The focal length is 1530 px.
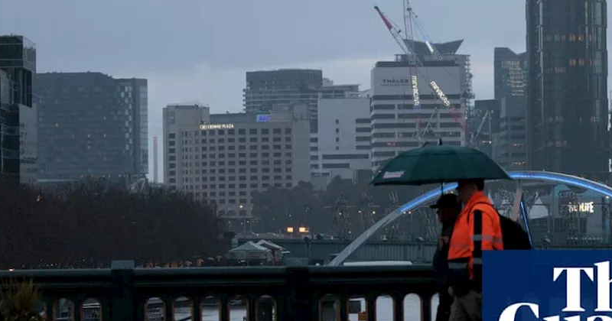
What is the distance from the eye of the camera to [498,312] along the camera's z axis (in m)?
12.3

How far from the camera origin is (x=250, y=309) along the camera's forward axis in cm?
1651

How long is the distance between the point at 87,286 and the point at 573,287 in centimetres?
605

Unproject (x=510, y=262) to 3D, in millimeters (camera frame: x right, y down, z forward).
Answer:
(1666, 832, 12435)

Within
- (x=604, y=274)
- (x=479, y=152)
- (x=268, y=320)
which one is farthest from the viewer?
(x=268, y=320)

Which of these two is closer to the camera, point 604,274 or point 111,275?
point 604,274

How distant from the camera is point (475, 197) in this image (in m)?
13.4

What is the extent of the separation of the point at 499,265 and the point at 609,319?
98 cm

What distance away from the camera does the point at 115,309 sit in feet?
53.3

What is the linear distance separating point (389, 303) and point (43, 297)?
30843 mm

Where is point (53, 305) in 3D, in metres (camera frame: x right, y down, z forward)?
(-2.70, 1.55, 16.44)

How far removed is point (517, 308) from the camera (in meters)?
12.3

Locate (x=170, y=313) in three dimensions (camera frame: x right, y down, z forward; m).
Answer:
(-1.45, 1.65, 16.50)

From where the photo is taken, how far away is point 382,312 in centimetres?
5620

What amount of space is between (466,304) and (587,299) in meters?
1.38

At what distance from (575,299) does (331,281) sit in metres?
4.52

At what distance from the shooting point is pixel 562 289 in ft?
40.1

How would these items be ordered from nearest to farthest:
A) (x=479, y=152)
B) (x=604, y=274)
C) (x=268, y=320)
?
(x=604, y=274) < (x=479, y=152) < (x=268, y=320)

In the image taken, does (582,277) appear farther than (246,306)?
No

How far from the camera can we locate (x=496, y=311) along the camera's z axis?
12.4 m

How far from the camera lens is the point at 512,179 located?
632 inches

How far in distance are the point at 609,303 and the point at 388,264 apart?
5143 millimetres

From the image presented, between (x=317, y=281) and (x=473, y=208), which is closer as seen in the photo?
(x=473, y=208)
